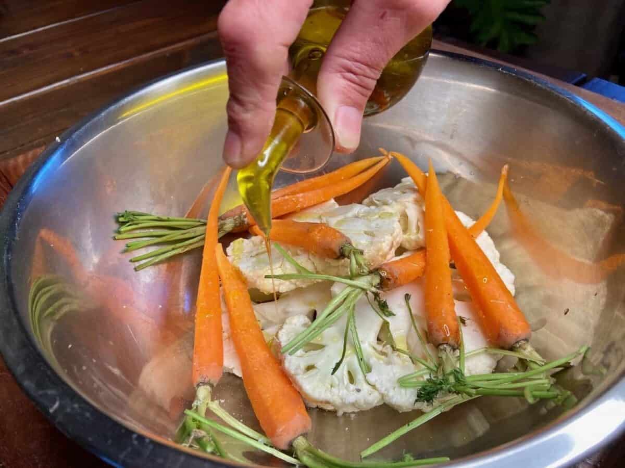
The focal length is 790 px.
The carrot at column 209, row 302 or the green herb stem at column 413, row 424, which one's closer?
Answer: green herb stem
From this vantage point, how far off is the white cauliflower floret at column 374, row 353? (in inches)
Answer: 16.1
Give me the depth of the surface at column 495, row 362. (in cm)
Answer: 41.3
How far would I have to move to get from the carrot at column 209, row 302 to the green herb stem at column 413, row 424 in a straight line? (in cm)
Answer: 13.1
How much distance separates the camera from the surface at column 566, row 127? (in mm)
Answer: 472
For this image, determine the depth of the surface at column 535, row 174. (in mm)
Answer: 486
